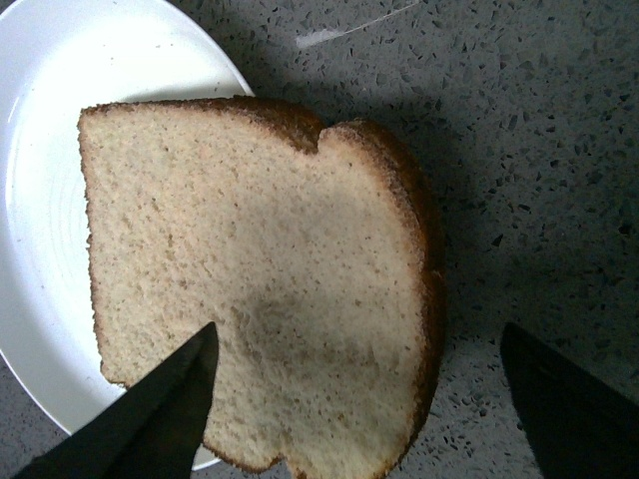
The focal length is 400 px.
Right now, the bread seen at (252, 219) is 4 cm from the gripper tips.
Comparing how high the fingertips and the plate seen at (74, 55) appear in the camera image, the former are lower.
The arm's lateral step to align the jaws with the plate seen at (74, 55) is 10 cm to the left.
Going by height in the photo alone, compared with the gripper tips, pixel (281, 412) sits lower.
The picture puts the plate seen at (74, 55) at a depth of 15 cm.
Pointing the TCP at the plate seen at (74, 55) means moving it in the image up.
